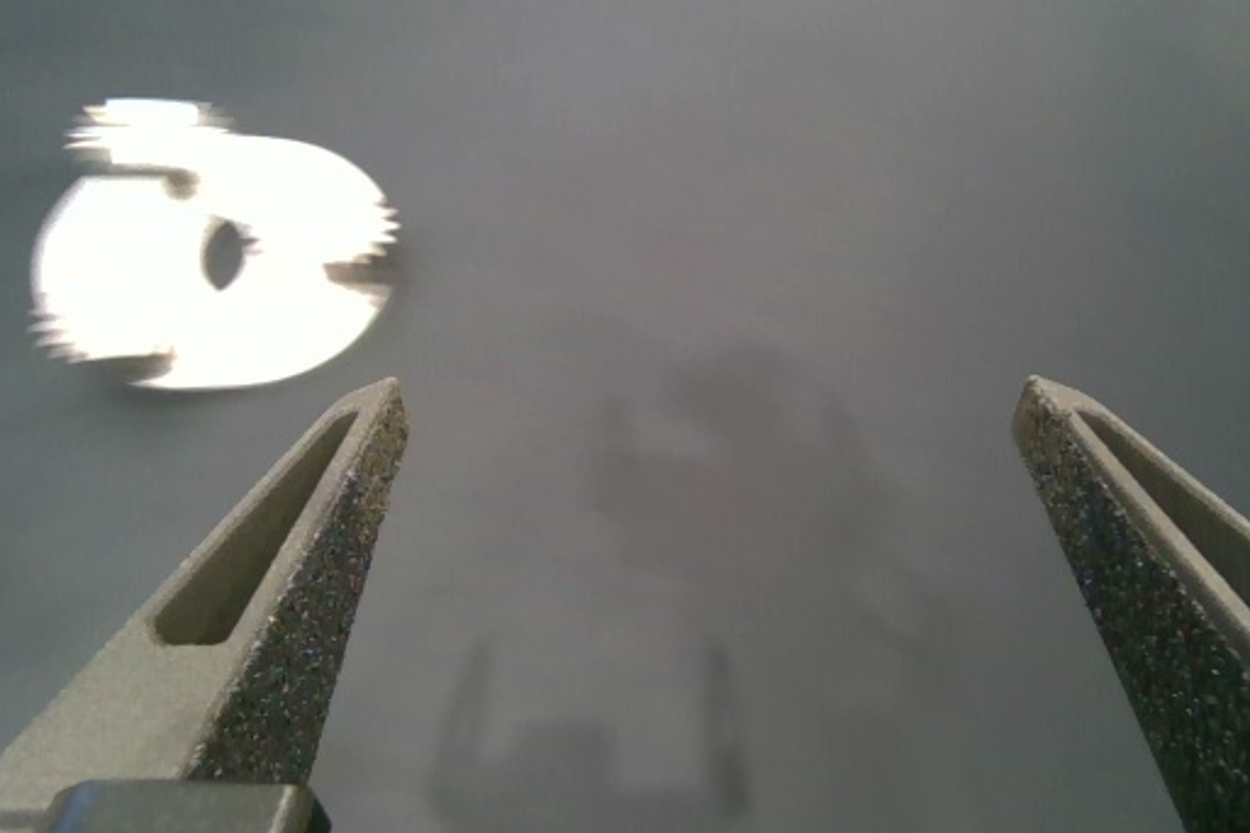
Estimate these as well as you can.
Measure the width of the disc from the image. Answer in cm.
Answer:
Approximately 16.5 centimetres
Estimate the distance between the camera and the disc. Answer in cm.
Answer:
Approximately 38.2 centimetres
